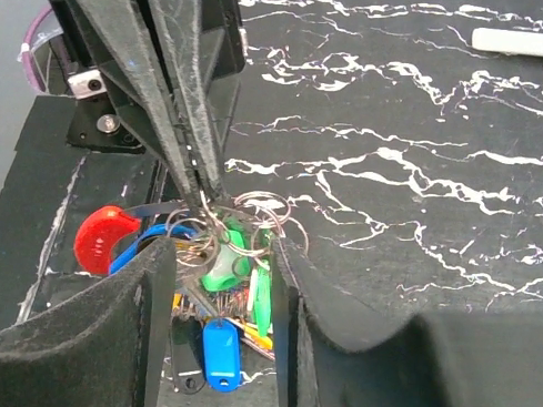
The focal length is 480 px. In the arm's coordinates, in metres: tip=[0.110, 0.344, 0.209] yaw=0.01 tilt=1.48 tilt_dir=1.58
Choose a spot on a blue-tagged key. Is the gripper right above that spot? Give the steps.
Blue-tagged key: at (219, 335)
Where the gripper would land: (230, 383)
Error right in the picture ~ -0.006 m
Error up in the picture ~ 0.026 m
Picture right, in the arm's axes = (cos(yaw), sin(yaw)) = (cos(0.01), sin(0.01)) = (1.000, 0.010)
Picture up, in the arm's axes = (-sin(yaw), cos(yaw)) = (-0.010, 1.000)
Move = error right * picture right + error up * picture up = -0.006 * (1.000, 0.010) + 0.026 * (-0.010, 1.000) = (-0.006, 0.026) m
Target = tip + move = (0.110, 0.344) + (-0.006, 0.026) = (0.104, 0.370) m
Distance to move = sqrt((-0.006)**2 + 0.026**2) = 0.027 m
Lined up (within 0.02 m)? 0.027 >= 0.02, so no
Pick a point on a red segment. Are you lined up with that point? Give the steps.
Red segment: at (108, 224)
Where the gripper would land: (230, 383)
Error right in the picture ~ -0.049 m
Error up in the picture ~ 0.032 m
Picture right, in the arm's axes = (cos(yaw), sin(yaw)) = (cos(0.01), sin(0.01)) = (1.000, 0.010)
Picture up, in the arm's axes = (-sin(yaw), cos(yaw)) = (-0.010, 1.000)
Move = error right * picture right + error up * picture up = -0.049 * (1.000, 0.010) + 0.032 * (-0.010, 1.000) = (-0.049, 0.032) m
Target = tip + move = (0.110, 0.344) + (-0.049, 0.032) = (0.061, 0.376) m
Distance to move = sqrt((-0.049)**2 + 0.032**2) = 0.059 m
Lined up (within 0.02 m)? 0.059 >= 0.02, so no
